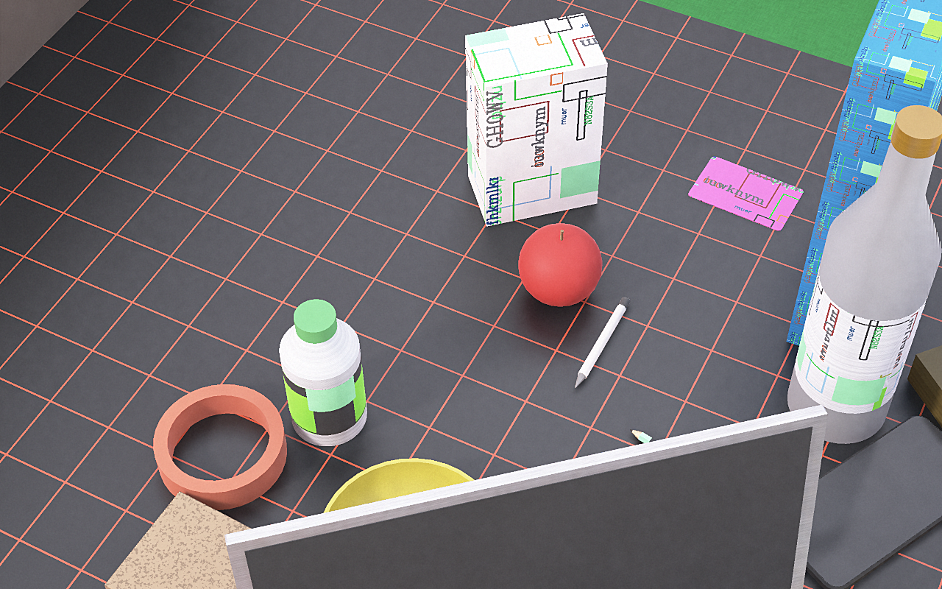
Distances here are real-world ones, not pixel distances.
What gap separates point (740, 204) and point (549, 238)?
200mm

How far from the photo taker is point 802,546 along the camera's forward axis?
3.232ft

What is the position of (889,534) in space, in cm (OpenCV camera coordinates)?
(30.0, 17.2, 110.3)

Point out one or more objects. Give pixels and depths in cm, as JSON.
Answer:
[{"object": "box", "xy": [534, 118], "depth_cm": 121.9}, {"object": "card", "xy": [746, 193], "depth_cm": 132.4}]

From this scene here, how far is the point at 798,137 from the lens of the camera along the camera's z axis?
1367 mm

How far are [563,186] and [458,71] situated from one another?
20.0 cm

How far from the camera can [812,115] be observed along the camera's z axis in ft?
4.539

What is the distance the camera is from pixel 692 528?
0.945 m

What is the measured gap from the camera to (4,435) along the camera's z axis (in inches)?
46.29

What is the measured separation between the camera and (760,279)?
1.264 m

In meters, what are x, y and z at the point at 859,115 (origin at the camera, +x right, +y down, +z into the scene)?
(0.258, -0.119, 1.023)

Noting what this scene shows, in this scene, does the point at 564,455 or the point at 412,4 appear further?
the point at 412,4

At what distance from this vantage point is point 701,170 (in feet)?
4.405

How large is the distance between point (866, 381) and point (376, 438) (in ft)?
1.197

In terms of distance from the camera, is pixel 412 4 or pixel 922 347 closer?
pixel 922 347

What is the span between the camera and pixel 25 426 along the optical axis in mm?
1181

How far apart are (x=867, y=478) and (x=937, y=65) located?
1.043ft
